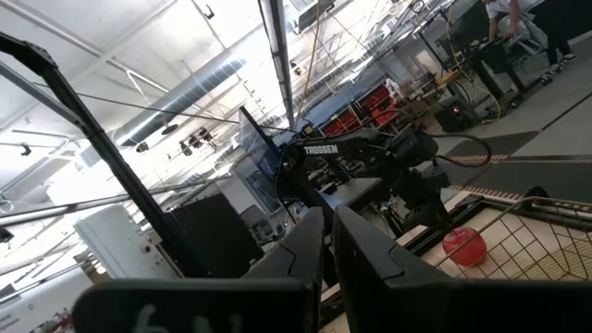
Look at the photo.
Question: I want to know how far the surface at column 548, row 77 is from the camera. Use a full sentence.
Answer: In camera coordinates, the surface at column 548, row 77 has a depth of 4.54 meters.

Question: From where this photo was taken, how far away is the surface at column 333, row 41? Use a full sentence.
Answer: The range from the camera to the surface at column 333, row 41 is 5.47 meters.

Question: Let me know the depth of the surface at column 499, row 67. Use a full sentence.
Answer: The camera depth at the surface at column 499, row 67 is 4.74 meters.

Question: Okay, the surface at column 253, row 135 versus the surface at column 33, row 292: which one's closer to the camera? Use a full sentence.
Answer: For the surface at column 253, row 135 versus the surface at column 33, row 292, closer to the camera is the surface at column 253, row 135.

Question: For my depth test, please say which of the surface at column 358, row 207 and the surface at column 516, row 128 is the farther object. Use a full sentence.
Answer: Of the two, the surface at column 358, row 207 and the surface at column 516, row 128, the farther is the surface at column 516, row 128.

